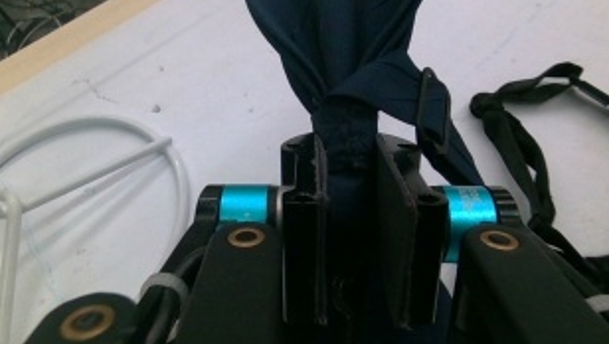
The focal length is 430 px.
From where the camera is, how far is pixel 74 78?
0.28 m

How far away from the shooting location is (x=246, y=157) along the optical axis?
226 mm

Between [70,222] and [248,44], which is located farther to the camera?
[248,44]

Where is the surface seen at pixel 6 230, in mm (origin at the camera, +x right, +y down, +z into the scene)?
(-151, 29, 218)

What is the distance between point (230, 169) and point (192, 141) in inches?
1.20

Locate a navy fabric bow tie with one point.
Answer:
(335, 22)

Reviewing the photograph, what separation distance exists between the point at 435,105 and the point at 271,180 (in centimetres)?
13.8

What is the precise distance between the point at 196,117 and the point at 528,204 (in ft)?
0.58

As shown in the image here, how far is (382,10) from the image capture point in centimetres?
9.2

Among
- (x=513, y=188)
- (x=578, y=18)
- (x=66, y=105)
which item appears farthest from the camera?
(x=66, y=105)

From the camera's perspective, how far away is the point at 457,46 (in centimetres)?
24.3

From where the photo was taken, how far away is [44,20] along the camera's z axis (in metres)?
1.39

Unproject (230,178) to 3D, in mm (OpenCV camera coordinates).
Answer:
(-38, 3, 220)

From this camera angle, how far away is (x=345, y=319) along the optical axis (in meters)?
0.09

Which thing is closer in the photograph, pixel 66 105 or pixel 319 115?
pixel 319 115

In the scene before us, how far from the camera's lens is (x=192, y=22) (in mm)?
288

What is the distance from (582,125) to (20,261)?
0.28 meters

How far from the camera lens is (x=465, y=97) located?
22.4cm
